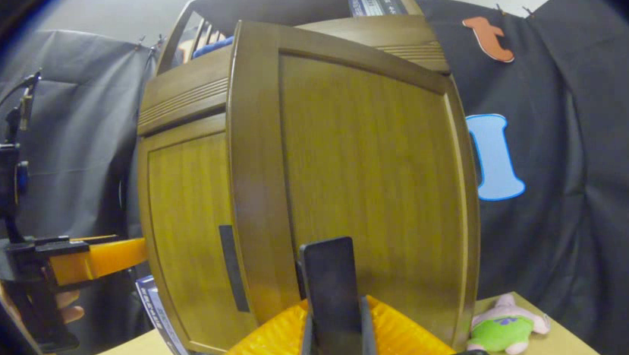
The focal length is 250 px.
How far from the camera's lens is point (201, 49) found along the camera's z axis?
399 mm

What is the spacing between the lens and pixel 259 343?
0.081 metres

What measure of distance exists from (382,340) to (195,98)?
16.78 inches

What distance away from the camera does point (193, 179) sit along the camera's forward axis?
1.158ft

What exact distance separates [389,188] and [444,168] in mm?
97

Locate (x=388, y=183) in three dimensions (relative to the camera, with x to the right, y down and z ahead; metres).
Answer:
(0.065, 0.006, 0.207)

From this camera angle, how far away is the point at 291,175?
161mm

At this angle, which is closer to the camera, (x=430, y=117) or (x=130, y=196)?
(x=430, y=117)

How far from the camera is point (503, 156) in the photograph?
579 millimetres

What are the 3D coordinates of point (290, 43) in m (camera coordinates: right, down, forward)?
(-0.022, -0.123, 0.169)

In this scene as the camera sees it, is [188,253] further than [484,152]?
No

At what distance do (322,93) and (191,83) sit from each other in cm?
31.1

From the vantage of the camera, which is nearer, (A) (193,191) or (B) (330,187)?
(B) (330,187)

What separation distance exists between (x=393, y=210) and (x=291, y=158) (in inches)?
4.22

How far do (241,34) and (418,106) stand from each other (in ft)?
0.639

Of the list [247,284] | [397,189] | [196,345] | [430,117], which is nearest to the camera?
[247,284]

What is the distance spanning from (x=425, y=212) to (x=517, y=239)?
63.6cm

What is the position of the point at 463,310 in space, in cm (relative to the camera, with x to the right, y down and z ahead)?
(21.1, 21.4, 25.1)

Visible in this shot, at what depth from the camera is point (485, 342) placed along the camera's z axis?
29.7cm

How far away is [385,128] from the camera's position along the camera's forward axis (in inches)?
8.33

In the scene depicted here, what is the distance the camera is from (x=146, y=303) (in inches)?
14.67

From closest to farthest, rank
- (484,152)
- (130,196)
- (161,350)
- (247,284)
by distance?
(247,284) < (161,350) < (484,152) < (130,196)

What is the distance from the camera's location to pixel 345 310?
11.2 centimetres
